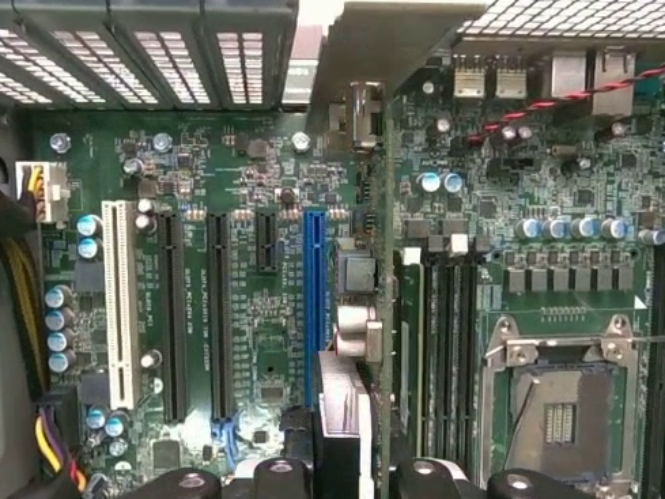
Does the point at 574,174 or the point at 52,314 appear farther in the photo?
the point at 574,174

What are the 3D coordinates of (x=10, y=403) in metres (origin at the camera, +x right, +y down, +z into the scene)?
(-0.127, 0.060, 0.201)

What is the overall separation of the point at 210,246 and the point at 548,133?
0.517 feet

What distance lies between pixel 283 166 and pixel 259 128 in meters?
0.019

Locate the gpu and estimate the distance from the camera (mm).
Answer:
[346,414], 120 mm

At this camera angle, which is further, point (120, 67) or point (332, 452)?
point (120, 67)

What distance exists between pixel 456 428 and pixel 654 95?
0.176 m

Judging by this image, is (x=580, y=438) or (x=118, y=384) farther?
(x=580, y=438)

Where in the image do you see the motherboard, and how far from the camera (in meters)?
(244,182), 0.229 meters

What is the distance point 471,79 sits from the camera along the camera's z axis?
22.3 centimetres

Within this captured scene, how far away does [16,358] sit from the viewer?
0.685ft

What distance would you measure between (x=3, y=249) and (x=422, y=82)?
0.179 meters

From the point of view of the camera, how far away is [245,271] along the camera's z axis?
0.231m

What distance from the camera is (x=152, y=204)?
8.57 inches

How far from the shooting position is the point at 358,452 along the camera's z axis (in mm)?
113

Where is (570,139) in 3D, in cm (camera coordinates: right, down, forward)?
(10.7, -4.9, 24.7)

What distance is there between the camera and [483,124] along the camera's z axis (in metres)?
0.241

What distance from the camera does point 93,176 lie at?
22.0cm

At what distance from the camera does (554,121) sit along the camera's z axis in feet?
0.795
